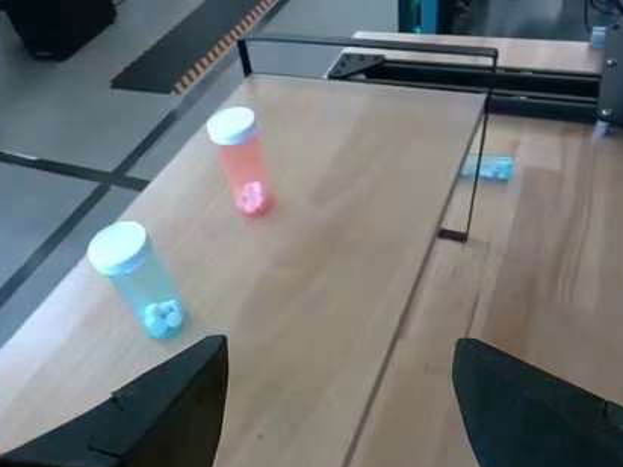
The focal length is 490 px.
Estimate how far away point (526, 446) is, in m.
0.079
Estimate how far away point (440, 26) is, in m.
1.593
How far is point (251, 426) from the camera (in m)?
0.213
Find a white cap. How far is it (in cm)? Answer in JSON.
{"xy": [233, 127], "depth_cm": 26.2}
